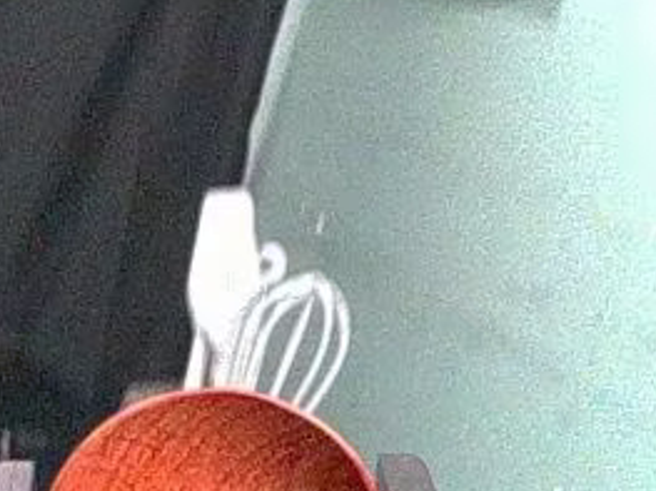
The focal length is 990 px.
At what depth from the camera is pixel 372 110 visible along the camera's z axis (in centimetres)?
104.5

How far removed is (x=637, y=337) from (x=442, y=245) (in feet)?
0.630

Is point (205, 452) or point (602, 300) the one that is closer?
point (205, 452)

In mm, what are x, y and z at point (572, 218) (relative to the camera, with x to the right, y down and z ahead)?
(213, -27, 938)

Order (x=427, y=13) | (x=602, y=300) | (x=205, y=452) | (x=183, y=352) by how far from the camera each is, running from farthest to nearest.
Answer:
(x=183, y=352)
(x=427, y=13)
(x=602, y=300)
(x=205, y=452)

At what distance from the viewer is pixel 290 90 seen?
3.616 ft

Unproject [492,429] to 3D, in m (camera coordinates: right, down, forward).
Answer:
(0.146, 0.168, 0.978)

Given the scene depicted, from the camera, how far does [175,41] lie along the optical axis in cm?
101.0

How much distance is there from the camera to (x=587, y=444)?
0.933 m

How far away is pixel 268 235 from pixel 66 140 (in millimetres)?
259

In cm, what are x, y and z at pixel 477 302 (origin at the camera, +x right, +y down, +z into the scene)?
(13.7, 5.2, 98.6)

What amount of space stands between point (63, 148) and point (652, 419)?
0.592 m

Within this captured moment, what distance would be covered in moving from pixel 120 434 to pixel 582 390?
817 mm

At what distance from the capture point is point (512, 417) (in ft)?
3.175

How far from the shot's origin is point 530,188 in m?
0.958

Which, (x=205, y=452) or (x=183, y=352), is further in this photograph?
(x=183, y=352)

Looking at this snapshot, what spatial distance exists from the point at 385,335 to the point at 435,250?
0.336ft

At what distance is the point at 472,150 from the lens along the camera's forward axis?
0.988 m

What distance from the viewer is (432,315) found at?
39.75 inches

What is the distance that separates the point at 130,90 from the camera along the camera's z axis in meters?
1.020

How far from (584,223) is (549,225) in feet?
0.104

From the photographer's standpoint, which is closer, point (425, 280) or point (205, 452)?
point (205, 452)

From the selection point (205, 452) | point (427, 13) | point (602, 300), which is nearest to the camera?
point (205, 452)
